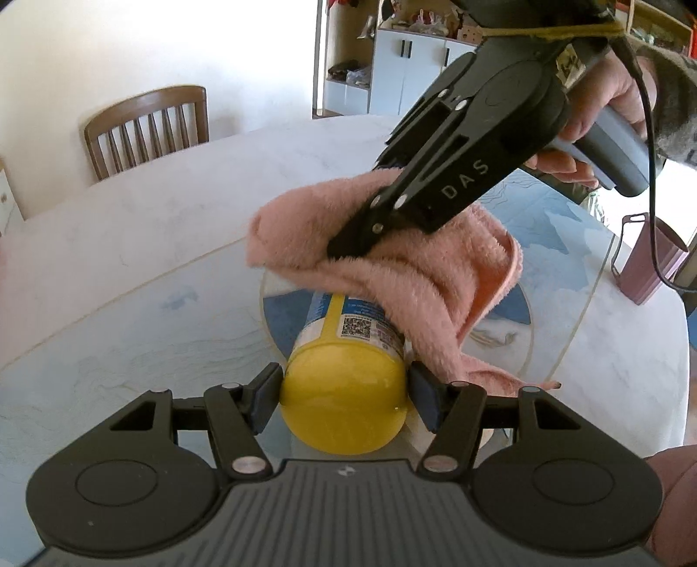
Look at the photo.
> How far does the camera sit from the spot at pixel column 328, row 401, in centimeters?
12.5 cm, roughly.
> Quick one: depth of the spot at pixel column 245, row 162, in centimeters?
It's roughly 45.5 cm from the lens.
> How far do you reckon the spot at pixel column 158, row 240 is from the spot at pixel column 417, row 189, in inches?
I get 11.7 in.
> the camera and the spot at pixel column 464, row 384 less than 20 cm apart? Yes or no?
Yes
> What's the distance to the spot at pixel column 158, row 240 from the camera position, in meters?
I'd estimate 0.316 m.
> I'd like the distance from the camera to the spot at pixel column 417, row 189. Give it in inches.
Its depth is about 5.3 in.
